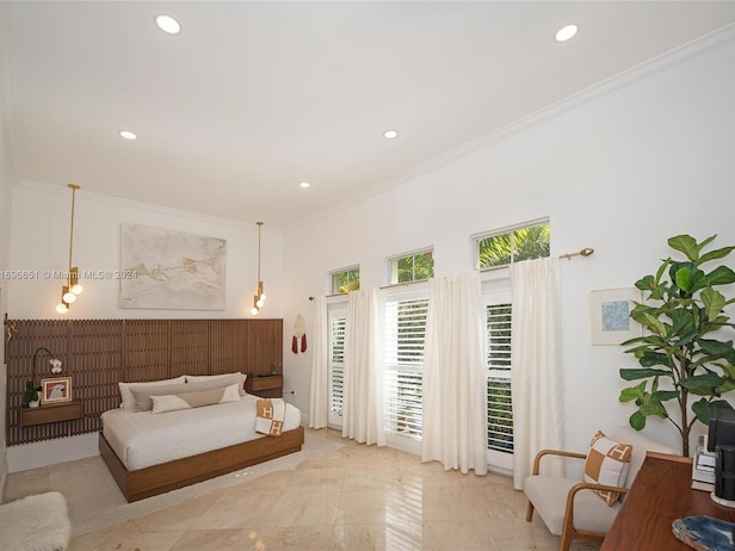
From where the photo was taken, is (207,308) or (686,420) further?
(207,308)

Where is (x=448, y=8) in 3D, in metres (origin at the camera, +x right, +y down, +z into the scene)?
(0.48, -1.60, 2.36)

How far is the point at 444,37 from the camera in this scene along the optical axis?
2597 mm

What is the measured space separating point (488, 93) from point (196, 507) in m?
4.35

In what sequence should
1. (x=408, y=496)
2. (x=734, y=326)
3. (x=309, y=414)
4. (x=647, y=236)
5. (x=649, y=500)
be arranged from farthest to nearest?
(x=309, y=414) → (x=408, y=496) → (x=647, y=236) → (x=734, y=326) → (x=649, y=500)

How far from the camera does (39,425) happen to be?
4608mm

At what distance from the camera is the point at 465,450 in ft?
13.0

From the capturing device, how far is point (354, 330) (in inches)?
215

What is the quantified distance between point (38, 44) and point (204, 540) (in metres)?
3.62

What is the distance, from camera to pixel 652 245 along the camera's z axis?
295 cm

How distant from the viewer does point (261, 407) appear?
15.5 ft

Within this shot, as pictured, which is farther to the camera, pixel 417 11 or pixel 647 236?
pixel 647 236

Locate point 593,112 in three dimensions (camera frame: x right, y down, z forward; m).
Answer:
(1.90, -1.37, 3.32)

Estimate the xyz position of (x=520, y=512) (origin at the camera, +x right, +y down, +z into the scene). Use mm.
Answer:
(1229, 1899, 3160)

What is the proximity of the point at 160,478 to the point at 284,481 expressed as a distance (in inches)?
46.0

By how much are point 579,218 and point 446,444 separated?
2560mm

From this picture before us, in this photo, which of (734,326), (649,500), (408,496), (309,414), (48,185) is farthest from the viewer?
(309,414)

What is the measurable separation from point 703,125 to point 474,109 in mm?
1641

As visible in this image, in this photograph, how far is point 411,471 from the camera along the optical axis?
4.13m

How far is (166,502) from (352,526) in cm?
178

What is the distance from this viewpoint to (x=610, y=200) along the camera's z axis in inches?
126

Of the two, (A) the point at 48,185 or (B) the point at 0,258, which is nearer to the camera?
(B) the point at 0,258

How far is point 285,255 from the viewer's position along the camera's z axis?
7.24 m
